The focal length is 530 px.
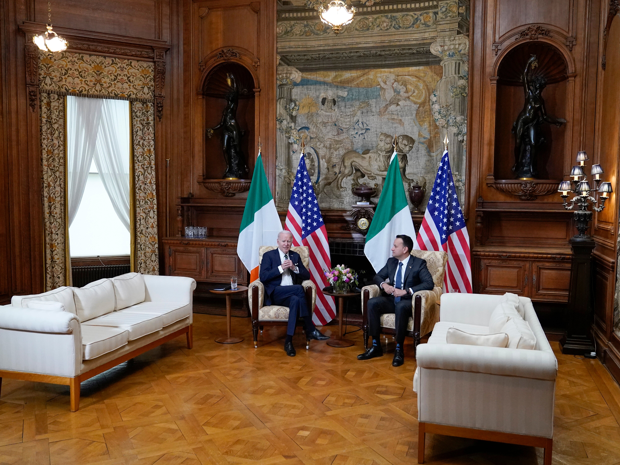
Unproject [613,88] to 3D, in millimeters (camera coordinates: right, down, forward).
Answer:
(3141, -1487, 5530)

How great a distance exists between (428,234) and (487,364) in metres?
3.47

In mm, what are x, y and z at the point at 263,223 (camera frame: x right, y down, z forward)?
(-603, -112, 6938)

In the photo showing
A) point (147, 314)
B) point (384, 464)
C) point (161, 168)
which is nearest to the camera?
point (384, 464)

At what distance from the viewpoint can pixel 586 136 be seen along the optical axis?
6.54m

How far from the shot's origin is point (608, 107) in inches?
227

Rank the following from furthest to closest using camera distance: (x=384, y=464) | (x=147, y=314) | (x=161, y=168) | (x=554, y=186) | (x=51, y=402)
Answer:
1. (x=161, y=168)
2. (x=554, y=186)
3. (x=147, y=314)
4. (x=51, y=402)
5. (x=384, y=464)

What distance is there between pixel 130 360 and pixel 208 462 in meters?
2.32

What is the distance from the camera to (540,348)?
125 inches

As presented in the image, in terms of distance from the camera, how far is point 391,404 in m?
4.16

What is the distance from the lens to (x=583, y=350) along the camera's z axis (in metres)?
5.57

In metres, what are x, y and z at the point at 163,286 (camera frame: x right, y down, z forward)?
(-1.60, 0.59, 5.80)

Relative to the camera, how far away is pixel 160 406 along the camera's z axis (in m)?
4.11

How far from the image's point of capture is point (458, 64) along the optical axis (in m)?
6.93

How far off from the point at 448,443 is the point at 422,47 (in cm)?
528

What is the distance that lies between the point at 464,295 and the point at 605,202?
2179 mm

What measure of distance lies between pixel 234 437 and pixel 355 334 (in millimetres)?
2996

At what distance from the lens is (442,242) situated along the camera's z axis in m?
6.41

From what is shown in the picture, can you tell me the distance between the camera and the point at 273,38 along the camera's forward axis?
7548mm

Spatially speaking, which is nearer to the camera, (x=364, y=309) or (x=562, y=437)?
(x=562, y=437)

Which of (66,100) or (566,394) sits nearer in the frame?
(566,394)

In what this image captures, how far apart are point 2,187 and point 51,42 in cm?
229
